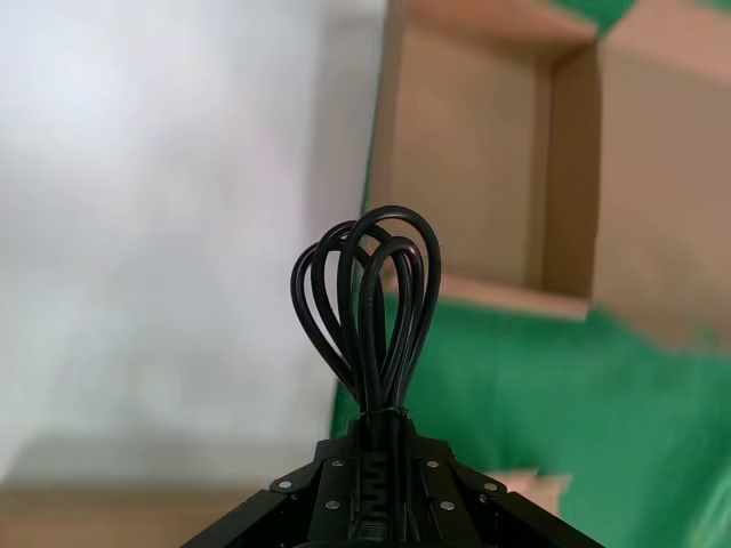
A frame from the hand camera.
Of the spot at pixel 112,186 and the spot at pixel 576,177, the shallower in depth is the spot at pixel 112,186.
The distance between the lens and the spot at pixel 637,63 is 384 mm.
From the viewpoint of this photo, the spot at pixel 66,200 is 278 mm away.
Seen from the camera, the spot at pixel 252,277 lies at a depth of 316 mm.
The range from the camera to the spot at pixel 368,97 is 364 mm.
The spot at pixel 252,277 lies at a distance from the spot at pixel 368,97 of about 175 mm.
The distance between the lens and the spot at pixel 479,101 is 395 mm.
